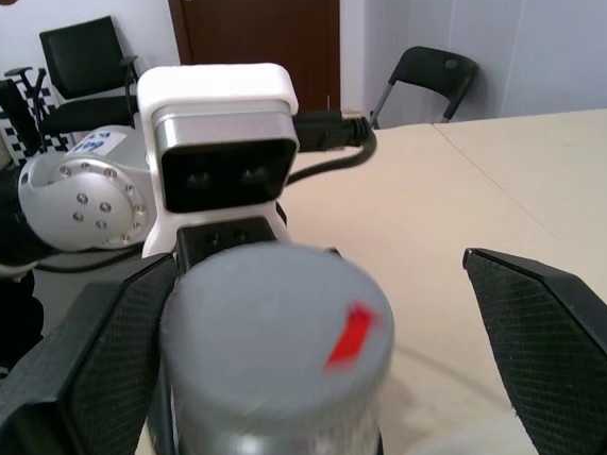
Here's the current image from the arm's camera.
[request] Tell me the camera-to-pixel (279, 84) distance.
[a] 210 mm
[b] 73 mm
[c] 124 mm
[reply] [c]
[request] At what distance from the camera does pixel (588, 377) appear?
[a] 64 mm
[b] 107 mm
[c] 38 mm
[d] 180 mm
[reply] [a]
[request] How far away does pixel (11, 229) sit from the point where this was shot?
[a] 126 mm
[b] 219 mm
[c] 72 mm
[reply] [b]
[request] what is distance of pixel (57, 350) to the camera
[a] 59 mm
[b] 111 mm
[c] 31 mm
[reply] [a]
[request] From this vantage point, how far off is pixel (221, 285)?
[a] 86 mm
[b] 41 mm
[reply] [a]
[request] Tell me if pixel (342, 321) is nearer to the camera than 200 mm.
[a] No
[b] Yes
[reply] [b]
